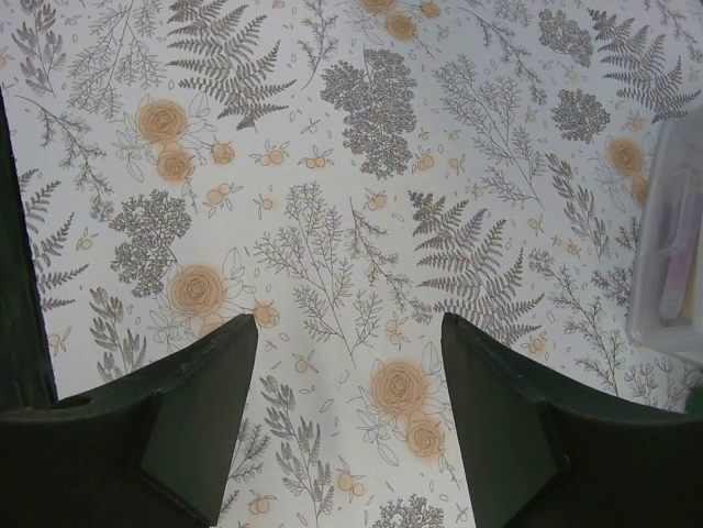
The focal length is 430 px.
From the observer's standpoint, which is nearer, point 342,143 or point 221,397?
point 221,397

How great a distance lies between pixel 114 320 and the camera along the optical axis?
0.316 m

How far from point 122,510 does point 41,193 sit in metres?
0.344

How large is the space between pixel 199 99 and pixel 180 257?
139mm

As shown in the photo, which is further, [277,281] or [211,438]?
[277,281]

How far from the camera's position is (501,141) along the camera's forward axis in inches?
15.66

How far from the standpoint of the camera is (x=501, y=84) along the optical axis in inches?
16.26

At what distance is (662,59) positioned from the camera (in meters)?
0.450

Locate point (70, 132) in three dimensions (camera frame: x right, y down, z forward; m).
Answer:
(-0.226, -0.109, 0.343)

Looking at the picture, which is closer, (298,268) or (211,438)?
(211,438)

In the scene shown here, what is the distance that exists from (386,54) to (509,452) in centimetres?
39.5

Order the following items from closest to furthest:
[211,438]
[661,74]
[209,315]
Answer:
[211,438] < [209,315] < [661,74]

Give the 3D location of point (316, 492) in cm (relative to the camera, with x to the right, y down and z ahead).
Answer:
(-2.5, 16.0, 30.8)

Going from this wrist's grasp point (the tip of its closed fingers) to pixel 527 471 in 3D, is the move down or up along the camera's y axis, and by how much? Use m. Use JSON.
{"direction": "down", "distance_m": 0.017}

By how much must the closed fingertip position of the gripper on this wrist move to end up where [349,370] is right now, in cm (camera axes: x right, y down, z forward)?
(0.0, 5.8, 18.2)

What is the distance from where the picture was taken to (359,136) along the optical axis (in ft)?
1.241

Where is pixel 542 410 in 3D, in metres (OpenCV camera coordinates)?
(0.032, 0.024, 0.071)

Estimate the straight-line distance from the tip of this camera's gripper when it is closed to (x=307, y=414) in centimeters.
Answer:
19.5

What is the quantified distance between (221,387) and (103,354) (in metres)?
0.249

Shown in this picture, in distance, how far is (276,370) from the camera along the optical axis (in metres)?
0.324

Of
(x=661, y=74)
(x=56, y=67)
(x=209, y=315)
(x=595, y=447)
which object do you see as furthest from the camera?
(x=661, y=74)

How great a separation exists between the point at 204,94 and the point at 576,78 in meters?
0.358

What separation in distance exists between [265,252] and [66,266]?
0.482 feet

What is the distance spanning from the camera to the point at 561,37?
1.434 ft

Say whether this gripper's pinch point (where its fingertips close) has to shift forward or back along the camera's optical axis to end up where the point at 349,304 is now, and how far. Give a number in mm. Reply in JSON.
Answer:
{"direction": "forward", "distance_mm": 194}

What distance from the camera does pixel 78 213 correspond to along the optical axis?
0.329 metres

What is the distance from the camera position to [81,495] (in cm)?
5.9
